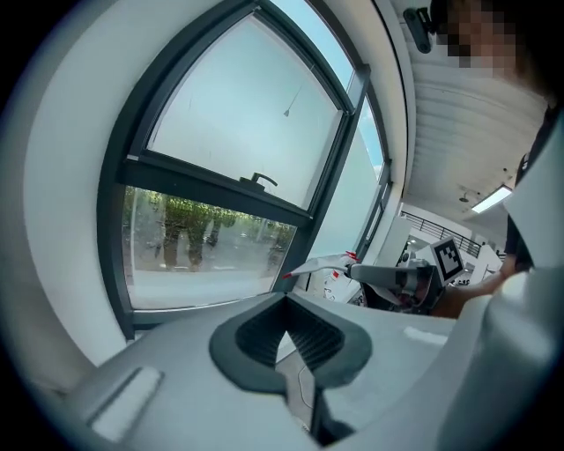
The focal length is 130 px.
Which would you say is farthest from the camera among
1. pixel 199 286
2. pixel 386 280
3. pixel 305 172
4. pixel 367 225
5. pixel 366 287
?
pixel 367 225

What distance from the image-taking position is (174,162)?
0.294 meters

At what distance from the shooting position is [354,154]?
3.529 ft

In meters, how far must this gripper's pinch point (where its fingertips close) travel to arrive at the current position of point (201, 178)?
0.405

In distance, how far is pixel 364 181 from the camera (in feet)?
4.767

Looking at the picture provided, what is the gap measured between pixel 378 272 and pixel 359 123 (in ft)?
4.684

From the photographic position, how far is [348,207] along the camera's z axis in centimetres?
134.8

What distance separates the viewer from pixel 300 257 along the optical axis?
0.845 metres

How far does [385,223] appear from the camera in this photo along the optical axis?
2.577 meters

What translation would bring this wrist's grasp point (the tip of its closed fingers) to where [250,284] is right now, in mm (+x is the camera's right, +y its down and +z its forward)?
(-220, 322, 694)

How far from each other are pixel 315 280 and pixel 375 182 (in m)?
1.899

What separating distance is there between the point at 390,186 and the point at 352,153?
245.0 cm

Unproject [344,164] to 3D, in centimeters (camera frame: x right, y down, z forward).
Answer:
(39.2, -40.1, 77.4)

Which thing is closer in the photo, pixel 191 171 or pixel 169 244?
pixel 191 171

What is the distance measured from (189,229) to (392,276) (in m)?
0.608

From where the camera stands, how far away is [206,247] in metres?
0.534

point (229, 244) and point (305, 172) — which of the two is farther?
point (305, 172)

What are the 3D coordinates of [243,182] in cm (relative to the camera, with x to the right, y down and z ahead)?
(-15.1, -16.4, 47.8)

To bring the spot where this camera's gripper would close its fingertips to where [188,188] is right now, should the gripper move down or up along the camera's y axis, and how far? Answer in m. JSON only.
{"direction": "up", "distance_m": 0.166}

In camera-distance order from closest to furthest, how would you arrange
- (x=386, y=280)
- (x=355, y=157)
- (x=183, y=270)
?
1. (x=386, y=280)
2. (x=183, y=270)
3. (x=355, y=157)

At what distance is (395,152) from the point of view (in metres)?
1.598

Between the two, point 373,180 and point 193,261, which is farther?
point 373,180

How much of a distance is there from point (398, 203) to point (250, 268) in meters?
3.332

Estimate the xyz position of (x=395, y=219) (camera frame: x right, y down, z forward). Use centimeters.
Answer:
(246.9, -13.8, 243.9)

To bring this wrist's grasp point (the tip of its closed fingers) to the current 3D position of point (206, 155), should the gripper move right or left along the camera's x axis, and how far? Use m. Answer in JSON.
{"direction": "left", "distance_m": 0.276}

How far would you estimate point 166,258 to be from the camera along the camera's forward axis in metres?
0.428

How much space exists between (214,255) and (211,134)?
19.91 inches
